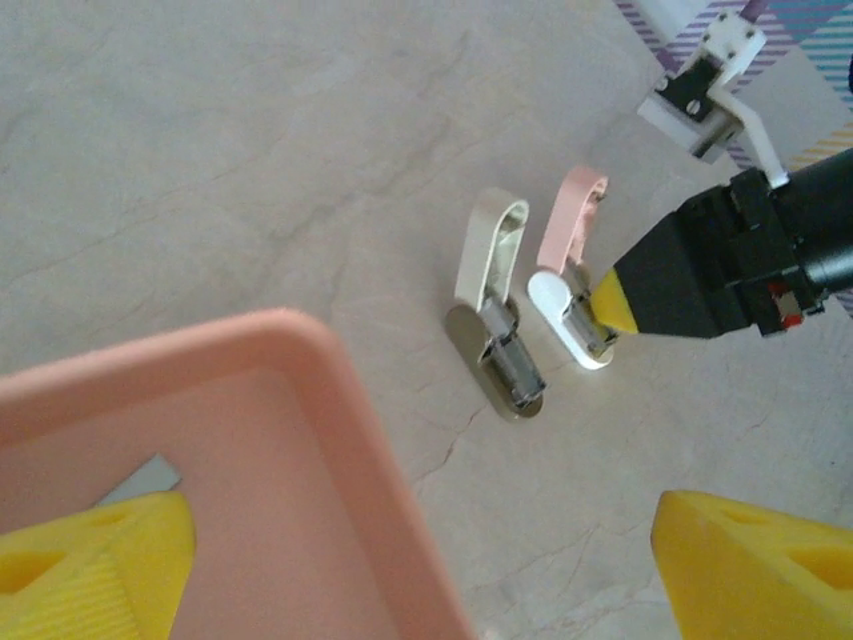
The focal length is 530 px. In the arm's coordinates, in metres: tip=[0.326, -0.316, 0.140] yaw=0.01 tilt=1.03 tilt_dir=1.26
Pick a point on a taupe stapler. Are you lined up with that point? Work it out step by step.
Taupe stapler: pixel (495, 348)
Going straight down, the gripper lands at: (268, 563)
Gap right in the picture ≈ 0.090 m
Gap up in the picture ≈ 0.094 m
Picture right, in the arm's axes = (cos(yaw), sin(yaw)) = (cos(0.01), sin(0.01)) = (1.000, 0.010)
Picture up, in the arm's axes = (-sin(yaw), cos(yaw)) = (-0.010, 1.000)
Move = gap right × picture right + gap up × picture up = 0.090 × (1.000, 0.010) + 0.094 × (-0.010, 1.000) = (0.089, 0.095) m
Goal = tip + move = (0.326, -0.316) + (0.089, 0.095) = (0.415, -0.221) m
Distance to move = √(0.089² + 0.095²) = 0.130 m
Lined up (within 0.02 m)? 0.130 ≥ 0.02, so no
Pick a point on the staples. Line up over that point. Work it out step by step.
Staples: pixel (149, 478)
Going straight down, the gripper lands at: (268, 563)
Gap right in the picture ≈ -0.045 m
Gap up in the picture ≈ 0.024 m
Picture right, in the arm's axes = (cos(yaw), sin(yaw)) = (cos(0.01), sin(0.01)) = (1.000, 0.010)
Picture up, in the arm's axes = (-sin(yaw), cos(yaw)) = (-0.010, 1.000)
Move = gap right × picture right + gap up × picture up = -0.045 × (1.000, 0.010) + 0.024 × (-0.010, 1.000) = (-0.045, 0.024) m
Goal = tip + move = (0.326, -0.316) + (-0.045, 0.024) = (0.281, -0.292) m
Distance to move = √((-0.045)² + 0.024²) = 0.051 m
Lined up before the move (within 0.02 m)? 0.051 ≥ 0.02, so no
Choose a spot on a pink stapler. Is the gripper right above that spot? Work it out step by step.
Pink stapler: pixel (567, 234)
Going straight down, the gripper lands at: (268, 563)
Gap right in the picture ≈ 0.120 m
Gap up in the picture ≈ 0.152 m
Picture right, in the arm's axes = (cos(yaw), sin(yaw)) = (cos(0.01), sin(0.01)) = (1.000, 0.010)
Picture up, in the arm's axes = (-sin(yaw), cos(yaw)) = (-0.010, 1.000)
Move = gap right × picture right + gap up × picture up = 0.120 × (1.000, 0.010) + 0.152 × (-0.010, 1.000) = (0.118, 0.153) m
Goal = tip + move = (0.326, -0.316) + (0.118, 0.153) = (0.444, -0.163) m
Distance to move = √(0.118² + 0.153²) = 0.193 m
Lined up (within 0.02 m)? 0.193 ≥ 0.02, so no
